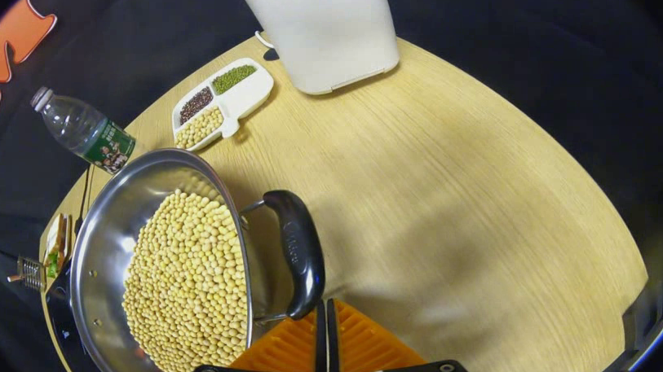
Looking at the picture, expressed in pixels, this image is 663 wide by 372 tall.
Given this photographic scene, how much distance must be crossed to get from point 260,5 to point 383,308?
26.6 cm

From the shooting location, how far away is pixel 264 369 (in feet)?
0.229

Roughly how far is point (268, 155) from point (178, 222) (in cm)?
11.7

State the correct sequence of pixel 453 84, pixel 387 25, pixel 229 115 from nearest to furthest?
pixel 387 25
pixel 453 84
pixel 229 115

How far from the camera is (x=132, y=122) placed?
441mm

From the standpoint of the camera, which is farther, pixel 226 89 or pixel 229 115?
pixel 226 89

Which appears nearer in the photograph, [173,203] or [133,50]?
[173,203]

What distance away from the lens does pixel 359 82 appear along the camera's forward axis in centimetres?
25.4

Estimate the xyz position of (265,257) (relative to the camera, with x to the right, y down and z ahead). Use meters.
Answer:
(-0.049, 0.060, 0.183)

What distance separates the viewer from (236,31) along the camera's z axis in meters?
0.451

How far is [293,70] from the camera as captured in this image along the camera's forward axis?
0.225m

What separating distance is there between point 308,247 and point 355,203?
0.082 meters

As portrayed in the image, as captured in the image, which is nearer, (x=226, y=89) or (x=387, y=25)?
(x=387, y=25)

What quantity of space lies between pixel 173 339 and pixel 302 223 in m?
0.191

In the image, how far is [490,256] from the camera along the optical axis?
139mm

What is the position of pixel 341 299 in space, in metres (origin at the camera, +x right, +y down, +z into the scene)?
(0.007, 0.085, 0.157)

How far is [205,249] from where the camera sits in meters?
0.199

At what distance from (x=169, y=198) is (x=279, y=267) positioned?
15.7 cm

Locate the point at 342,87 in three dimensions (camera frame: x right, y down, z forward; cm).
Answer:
(1.3, -11.7, 25.7)

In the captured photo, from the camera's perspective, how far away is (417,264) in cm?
15.4

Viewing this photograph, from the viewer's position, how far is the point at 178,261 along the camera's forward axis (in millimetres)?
202

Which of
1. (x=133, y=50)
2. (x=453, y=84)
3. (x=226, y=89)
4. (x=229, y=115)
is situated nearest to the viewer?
(x=453, y=84)

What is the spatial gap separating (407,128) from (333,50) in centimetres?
10.0
